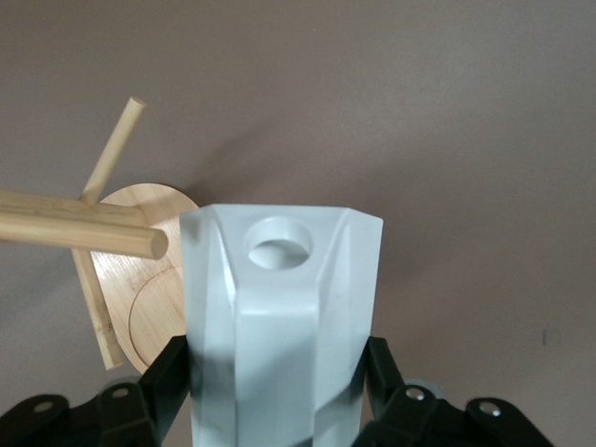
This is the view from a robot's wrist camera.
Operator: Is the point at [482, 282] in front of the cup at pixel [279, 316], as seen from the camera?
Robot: No.
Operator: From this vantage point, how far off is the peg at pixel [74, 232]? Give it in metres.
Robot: 0.114
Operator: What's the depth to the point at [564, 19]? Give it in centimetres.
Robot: 45.5
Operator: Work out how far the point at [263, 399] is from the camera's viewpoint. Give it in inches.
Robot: 4.2
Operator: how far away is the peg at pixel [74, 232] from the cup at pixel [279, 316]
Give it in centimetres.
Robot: 6.9
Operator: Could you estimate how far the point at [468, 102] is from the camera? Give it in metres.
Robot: 0.435
